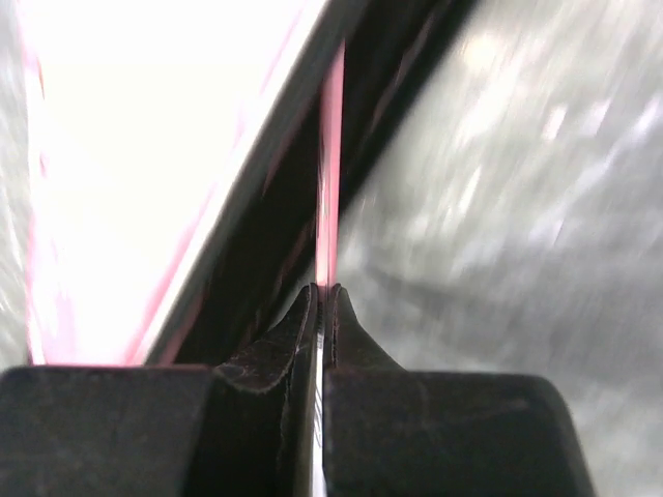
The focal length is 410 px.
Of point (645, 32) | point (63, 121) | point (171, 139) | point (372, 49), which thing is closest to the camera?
point (645, 32)

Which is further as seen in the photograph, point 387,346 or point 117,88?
point 117,88

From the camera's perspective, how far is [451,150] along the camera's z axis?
5.36 inches

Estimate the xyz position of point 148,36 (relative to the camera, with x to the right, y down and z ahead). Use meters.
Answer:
(-0.087, -0.095, 0.183)

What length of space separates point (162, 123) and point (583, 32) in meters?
0.173

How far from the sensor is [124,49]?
0.191m

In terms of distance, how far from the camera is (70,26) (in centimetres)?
19.7

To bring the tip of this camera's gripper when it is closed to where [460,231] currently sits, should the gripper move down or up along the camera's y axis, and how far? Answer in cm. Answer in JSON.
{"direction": "up", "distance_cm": 2.4}

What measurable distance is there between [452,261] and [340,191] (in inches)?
1.96

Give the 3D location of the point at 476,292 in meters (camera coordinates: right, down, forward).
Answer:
(0.049, 0.017, 0.147)

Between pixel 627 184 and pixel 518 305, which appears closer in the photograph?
pixel 627 184

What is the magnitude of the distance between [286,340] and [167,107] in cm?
14.6

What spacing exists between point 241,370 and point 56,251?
0.245 meters

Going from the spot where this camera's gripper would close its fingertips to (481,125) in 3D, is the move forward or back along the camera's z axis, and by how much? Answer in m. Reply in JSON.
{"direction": "back", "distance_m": 0.019}

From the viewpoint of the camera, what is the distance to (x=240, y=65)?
0.164 m

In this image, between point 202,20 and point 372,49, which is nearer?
point 372,49

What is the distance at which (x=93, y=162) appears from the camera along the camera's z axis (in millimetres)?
219

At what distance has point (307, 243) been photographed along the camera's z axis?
169 millimetres

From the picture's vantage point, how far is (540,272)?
13.6cm

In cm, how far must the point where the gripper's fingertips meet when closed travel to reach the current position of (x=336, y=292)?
1.7

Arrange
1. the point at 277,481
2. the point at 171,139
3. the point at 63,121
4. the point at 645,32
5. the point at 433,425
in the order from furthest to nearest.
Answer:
the point at 63,121 > the point at 171,139 > the point at 645,32 > the point at 277,481 > the point at 433,425

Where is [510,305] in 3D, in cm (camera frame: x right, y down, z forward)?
(6.0, 2.1, 14.3)

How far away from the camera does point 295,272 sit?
6.90 inches

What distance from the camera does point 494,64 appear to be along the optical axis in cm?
12.3

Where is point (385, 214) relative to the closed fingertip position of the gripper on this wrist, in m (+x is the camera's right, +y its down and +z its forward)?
(0.023, -0.030, 0.004)

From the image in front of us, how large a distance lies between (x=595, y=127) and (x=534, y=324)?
6.7cm

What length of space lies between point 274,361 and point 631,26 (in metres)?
0.125
